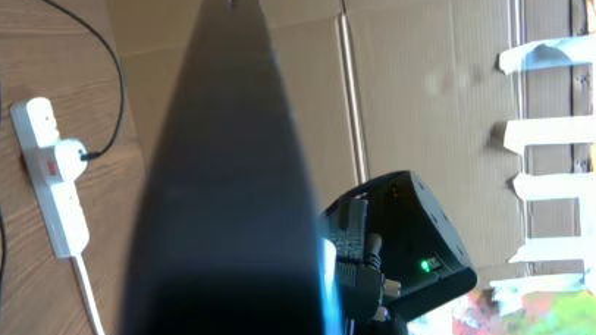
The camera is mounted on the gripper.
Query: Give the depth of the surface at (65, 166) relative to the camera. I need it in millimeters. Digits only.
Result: 542
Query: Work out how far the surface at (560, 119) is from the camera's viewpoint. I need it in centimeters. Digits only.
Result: 96
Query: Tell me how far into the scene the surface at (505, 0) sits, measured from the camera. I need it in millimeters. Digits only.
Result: 900
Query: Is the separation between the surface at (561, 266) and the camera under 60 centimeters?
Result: Nope.
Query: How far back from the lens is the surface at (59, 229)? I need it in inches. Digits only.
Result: 23
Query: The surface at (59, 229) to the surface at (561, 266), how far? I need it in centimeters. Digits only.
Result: 97
